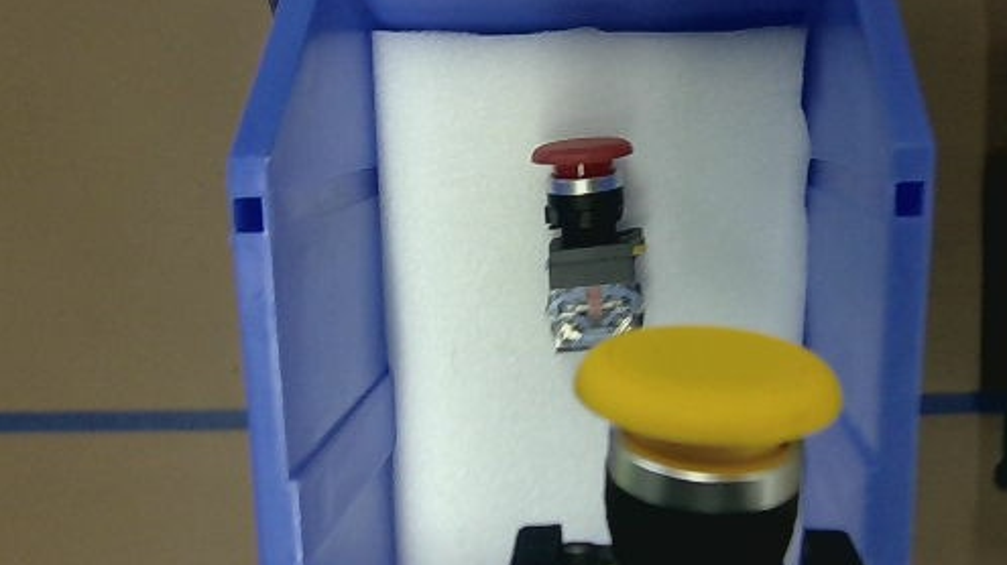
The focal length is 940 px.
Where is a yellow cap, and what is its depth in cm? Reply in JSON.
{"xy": [700, 387], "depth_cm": 13.8}
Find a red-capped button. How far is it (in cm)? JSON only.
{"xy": [572, 157], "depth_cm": 33.9}
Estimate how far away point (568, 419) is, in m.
0.391
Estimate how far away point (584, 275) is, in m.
0.352
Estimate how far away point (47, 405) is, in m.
0.422
